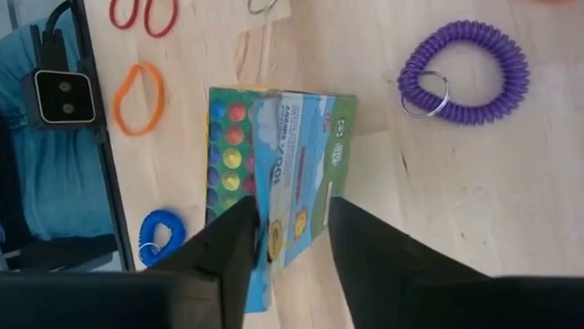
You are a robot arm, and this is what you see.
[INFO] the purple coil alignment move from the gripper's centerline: right by 8.2 cm, then up by 5.8 cm
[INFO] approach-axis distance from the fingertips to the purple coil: 6.5 cm
